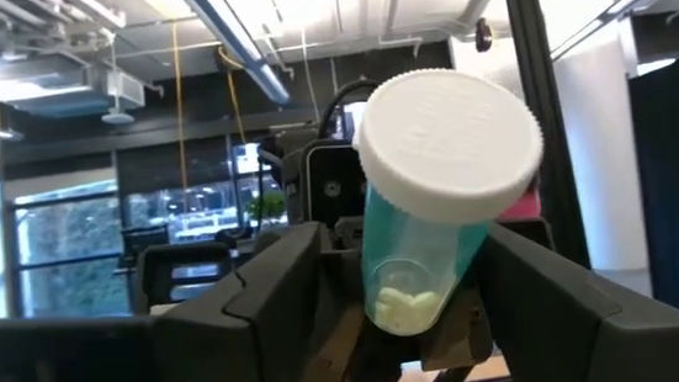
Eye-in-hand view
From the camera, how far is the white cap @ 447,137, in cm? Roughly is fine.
The white cap @ 447,137 sits about 5 cm away.
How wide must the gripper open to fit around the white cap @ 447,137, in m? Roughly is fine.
0.02 m
